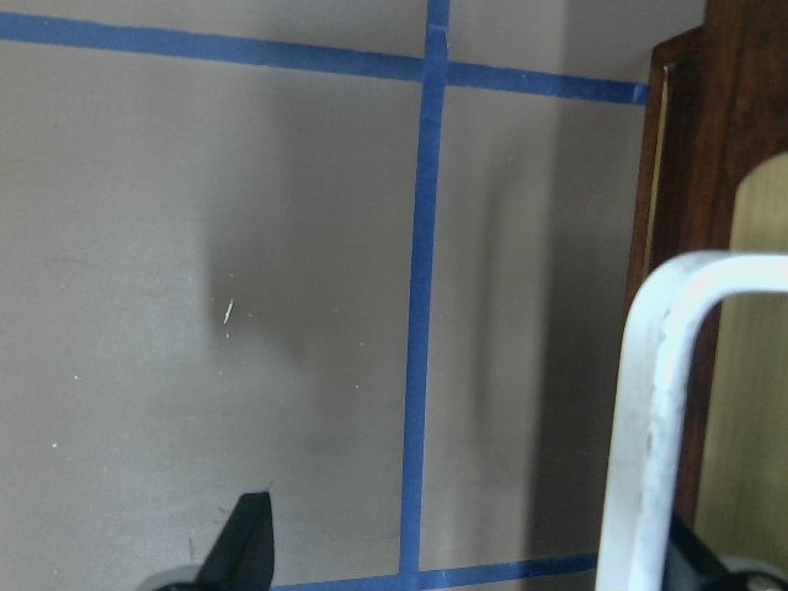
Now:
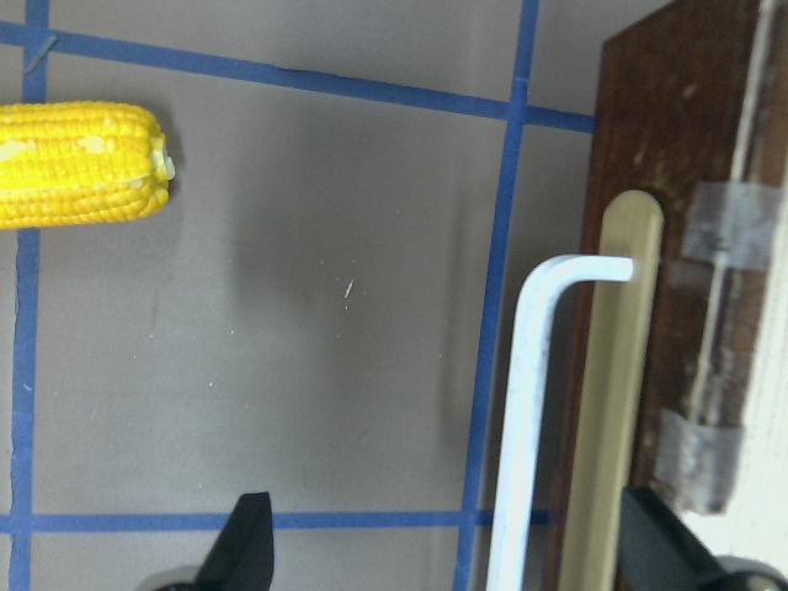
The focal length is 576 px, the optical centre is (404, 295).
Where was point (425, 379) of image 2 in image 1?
[340, 419]
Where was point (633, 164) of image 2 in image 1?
moved
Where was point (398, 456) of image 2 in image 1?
[313, 515]
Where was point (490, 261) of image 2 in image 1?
[414, 266]
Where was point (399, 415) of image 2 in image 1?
[310, 466]
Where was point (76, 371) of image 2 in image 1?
out of view
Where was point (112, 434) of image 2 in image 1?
out of view
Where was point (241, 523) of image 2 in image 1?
on the gripper
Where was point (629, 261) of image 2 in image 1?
moved
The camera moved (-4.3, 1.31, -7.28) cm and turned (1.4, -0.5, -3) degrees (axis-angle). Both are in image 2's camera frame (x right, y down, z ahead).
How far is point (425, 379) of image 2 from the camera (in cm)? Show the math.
In image 1: (340, 419)
Lens distortion: small
With the camera's turn undone = (340, 419) rotated by (-1.4, 0.5, 3) degrees = (338, 430)
Disparity in x = 338 - 425 = -87 px
Pixels from centre = 338 - 404 = -66 px
Depth = (focal length * move right - pixels from centre * move ahead) / disparity = (576 * (-4.3) - (-66) * (-7.28)) / (-87) = (-2476.8 - 480.48) / (-87) = -2957.28 / (-87) = 34.0 cm
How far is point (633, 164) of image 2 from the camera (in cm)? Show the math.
In image 1: it moved, so can't triangulate
Depth by eye: about 22.2 cm
